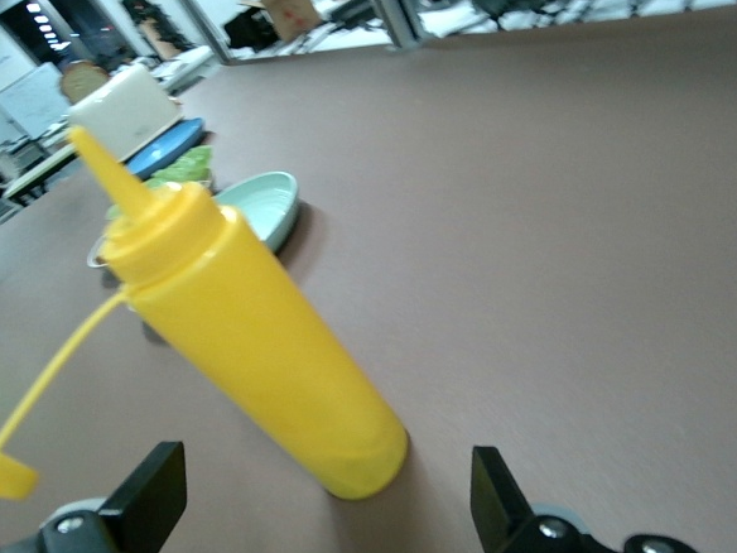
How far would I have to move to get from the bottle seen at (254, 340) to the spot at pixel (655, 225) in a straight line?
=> 211 mm
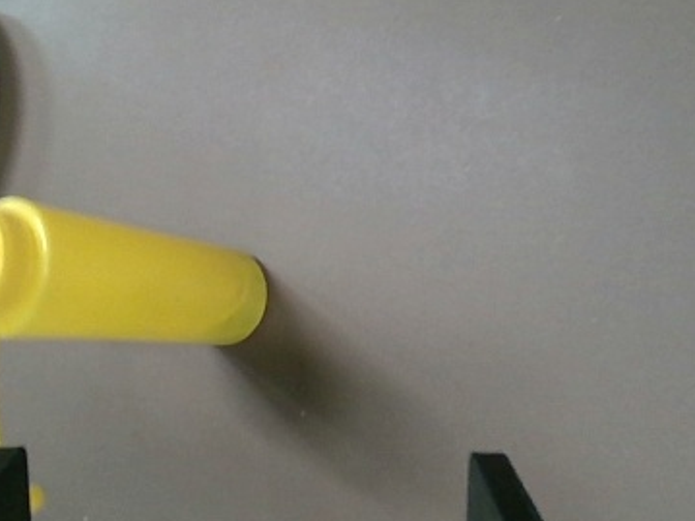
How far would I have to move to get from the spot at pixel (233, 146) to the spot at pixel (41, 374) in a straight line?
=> 177 mm
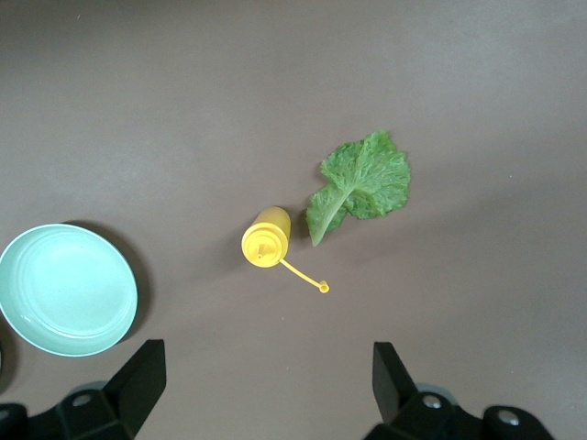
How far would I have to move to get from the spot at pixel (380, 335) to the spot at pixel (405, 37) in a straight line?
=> 419 mm
